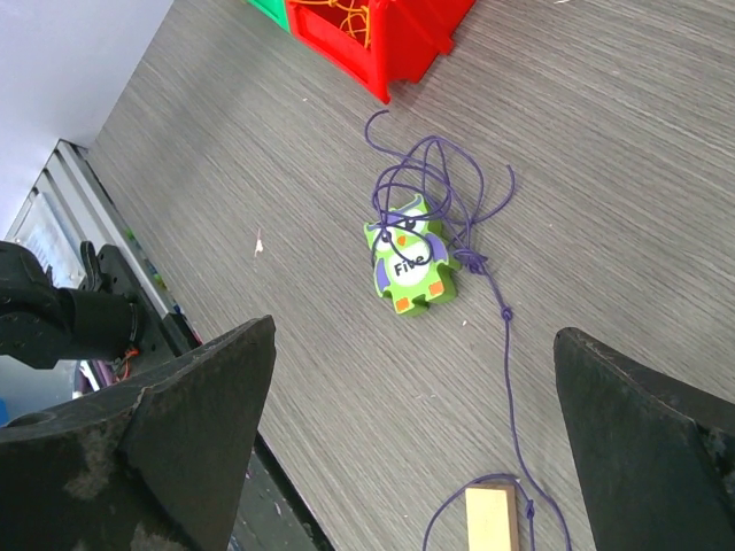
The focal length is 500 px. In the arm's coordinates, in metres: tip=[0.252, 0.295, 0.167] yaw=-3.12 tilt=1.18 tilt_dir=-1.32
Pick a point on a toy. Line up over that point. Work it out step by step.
Toy: pixel (414, 278)
Where the gripper would land: (549, 364)
Error right in the image ≈ -0.075 m
Error up in the image ≈ 0.055 m
Image right, in the arm's axes = (cos(yaw), sin(yaw)) = (cos(-3.12), sin(-3.12)) = (-1.000, -0.022)
Image up, in the arm's axes = (-sin(yaw), cos(yaw)) = (0.022, -1.000)
Move = error right × image right + error up × image up = -0.075 × (-1.000, -0.022) + 0.055 × (0.022, -1.000) = (0.076, -0.053) m
Target = tip + move = (0.252, 0.295) + (0.076, -0.053) = (0.328, 0.242) m
Distance to move = √(0.076² + (-0.053)²) = 0.093 m
Lined up already (within 0.02 m)? 0.093 ≥ 0.02, so no
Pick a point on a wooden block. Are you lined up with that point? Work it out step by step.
Wooden block: pixel (492, 499)
Where the gripper would land: (549, 364)
Error right in the image ≈ -0.033 m
Error up in the image ≈ -0.071 m
Image right, in the arm's axes = (cos(yaw), sin(yaw)) = (cos(-3.12), sin(-3.12)) = (-1.000, -0.022)
Image up, in the arm's axes = (-sin(yaw), cos(yaw)) = (0.022, -1.000)
Move = error right × image right + error up × image up = -0.033 × (-1.000, -0.022) + (-0.071) × (0.022, -1.000) = (0.031, 0.072) m
Target = tip + move = (0.252, 0.295) + (0.031, 0.072) = (0.283, 0.367) m
Distance to move = √(0.031² + 0.072²) = 0.078 m
Lined up (within 0.02 m)? 0.078 ≥ 0.02, so no
